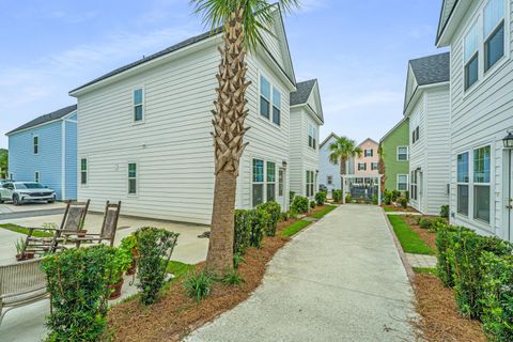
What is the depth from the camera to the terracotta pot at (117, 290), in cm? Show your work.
Opposite edges: (120, 277), (115, 299)
Actual size parallel to the image plane ≈ 33.2 cm
Size in the image = sqrt((120 - 115)^2 + (299 - 277)^2) = 23 px
Focal length ≈ 240 px
Depth = focal length * actual size / size in the image = 240 * 33.2 / 23 = 346.4 cm
